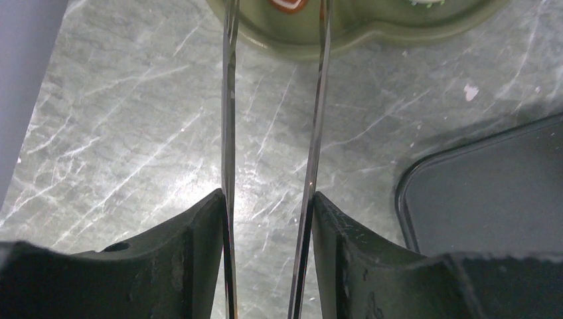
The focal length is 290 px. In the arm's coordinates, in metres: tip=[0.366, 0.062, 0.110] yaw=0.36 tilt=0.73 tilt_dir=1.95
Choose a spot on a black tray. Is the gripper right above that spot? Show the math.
Black tray: at (479, 194)
Where the gripper would land: (275, 162)
Error right in the image: about 0.178 m
Error up in the image: about -0.026 m
Image right, in the arm's axes = (cos(yaw), sin(yaw)) = (cos(0.36), sin(0.36)) = (0.936, 0.352)
Image up, in the arm's axes = (-sin(yaw), cos(yaw)) = (-0.352, 0.936)
Move = error right * image right + error up * image up = 0.178 * (0.936, 0.352) + (-0.026) * (-0.352, 0.936) = (0.176, 0.038) m
Goal = tip + move = (0.366, 0.062) + (0.176, 0.038) = (0.542, 0.100) m
Distance to move = sqrt(0.176^2 + 0.038^2) = 0.180 m
Lined up (within 0.02 m)? 0.180 >= 0.02, so no
